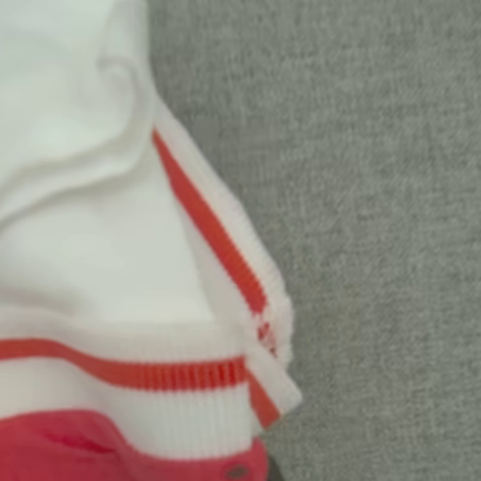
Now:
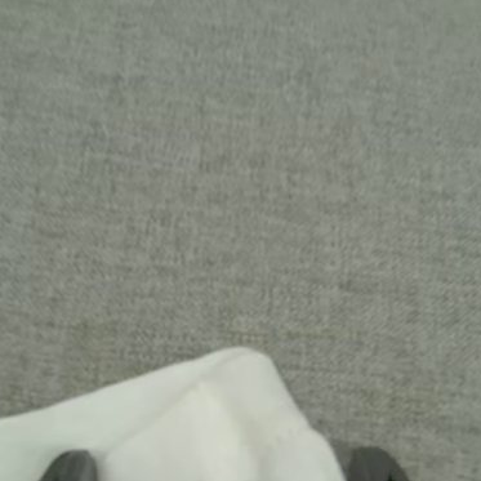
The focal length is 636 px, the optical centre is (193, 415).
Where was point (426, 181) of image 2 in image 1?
out of view
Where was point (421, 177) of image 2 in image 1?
out of view
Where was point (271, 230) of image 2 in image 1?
out of view
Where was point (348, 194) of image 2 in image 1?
out of view
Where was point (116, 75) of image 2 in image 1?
out of view
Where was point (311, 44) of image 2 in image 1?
out of view
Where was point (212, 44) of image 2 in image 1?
out of view
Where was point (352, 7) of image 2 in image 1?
out of view
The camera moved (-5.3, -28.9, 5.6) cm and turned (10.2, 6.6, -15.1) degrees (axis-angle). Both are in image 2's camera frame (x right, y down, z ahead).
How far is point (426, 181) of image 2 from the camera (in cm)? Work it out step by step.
Match in image 1: out of view, so can't triangulate
Estimated depth ≈ 13.3 cm
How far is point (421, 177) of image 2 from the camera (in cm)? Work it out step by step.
Match in image 1: out of view, so can't triangulate
Estimated depth ≈ 13.3 cm
